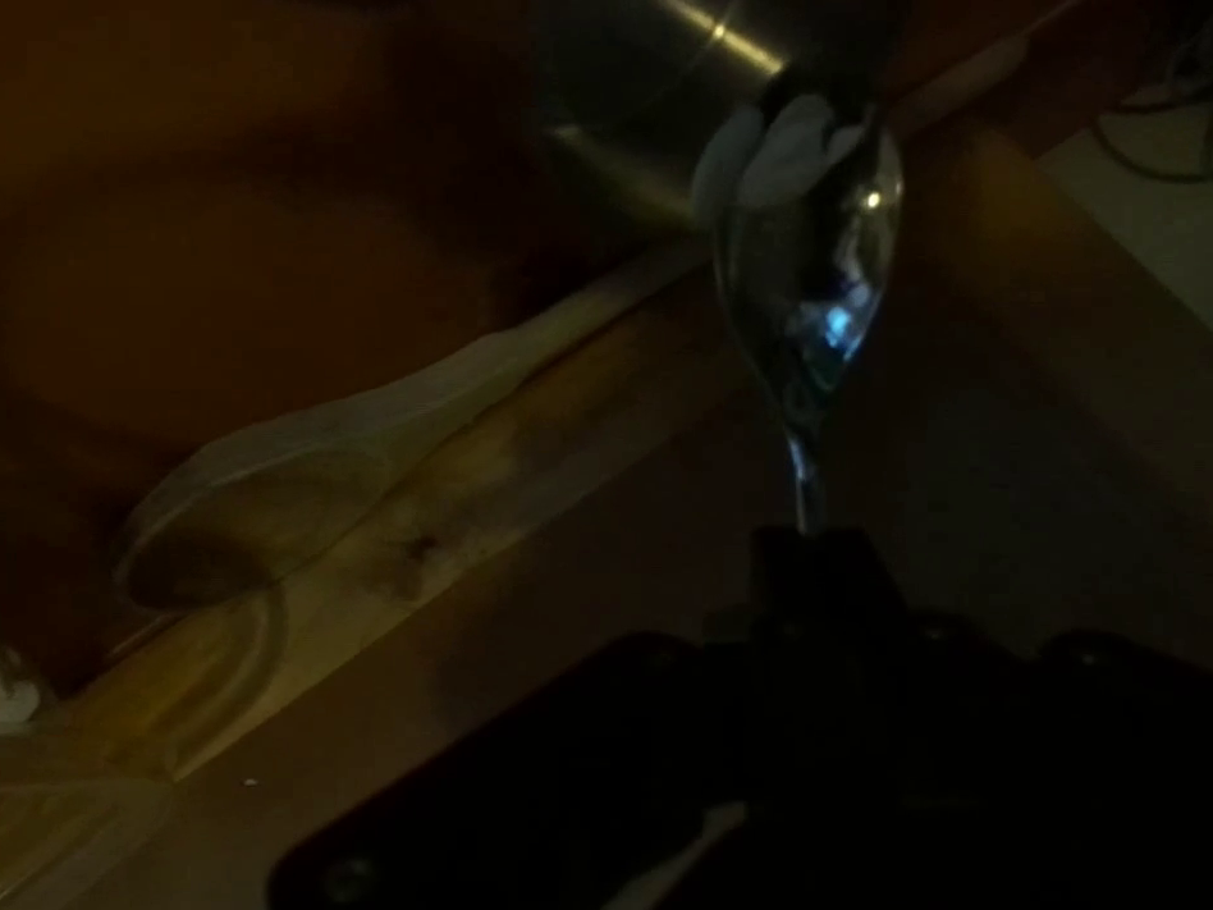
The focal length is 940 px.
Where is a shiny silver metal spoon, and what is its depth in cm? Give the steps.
Location: (802, 251)
Edges: (720, 298), (865, 335)
Apparent size = √((865 − 720)² + (335 − 298)²) = 150 px
True size ≈ 2.6 cm
Distance = focal length × true size ÷ apparent size = 940 × 2.6 ÷ 150 = 16.3 cm
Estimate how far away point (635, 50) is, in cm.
19.2
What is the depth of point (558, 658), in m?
0.27
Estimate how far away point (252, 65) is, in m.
0.17
